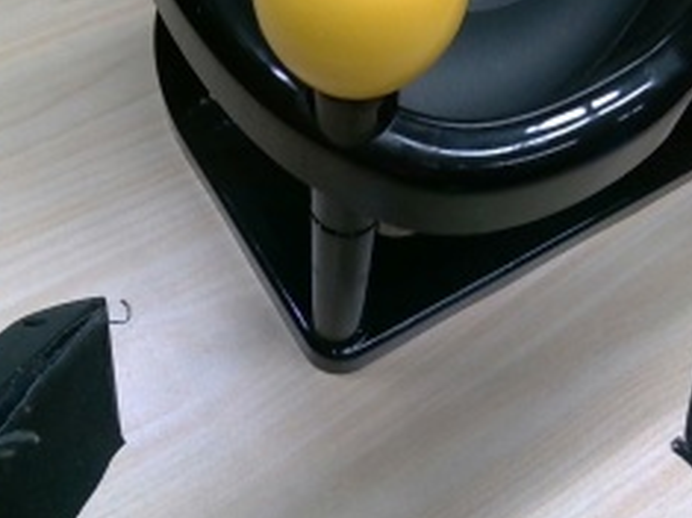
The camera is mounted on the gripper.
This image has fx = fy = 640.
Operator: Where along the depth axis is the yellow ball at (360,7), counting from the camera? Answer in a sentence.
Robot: The depth is 8.9 centimetres.
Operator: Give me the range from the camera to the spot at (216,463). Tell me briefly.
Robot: 19.1 centimetres.
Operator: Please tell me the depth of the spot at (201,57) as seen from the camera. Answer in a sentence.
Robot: It's 12.3 centimetres away.
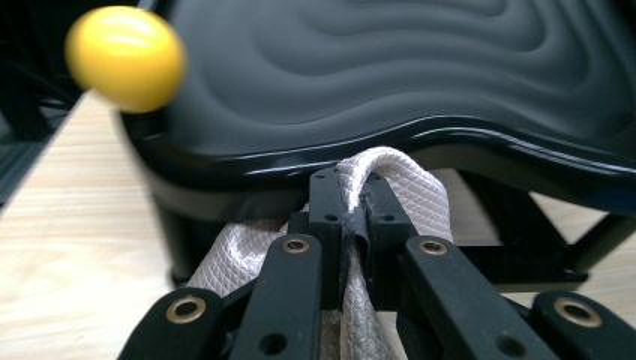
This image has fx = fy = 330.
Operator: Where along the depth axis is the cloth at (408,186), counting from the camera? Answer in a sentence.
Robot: The depth is 10.9 centimetres.
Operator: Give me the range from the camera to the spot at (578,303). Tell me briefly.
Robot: 5.8 centimetres.
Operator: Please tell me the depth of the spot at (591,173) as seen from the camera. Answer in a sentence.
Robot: It's 13.3 centimetres away.
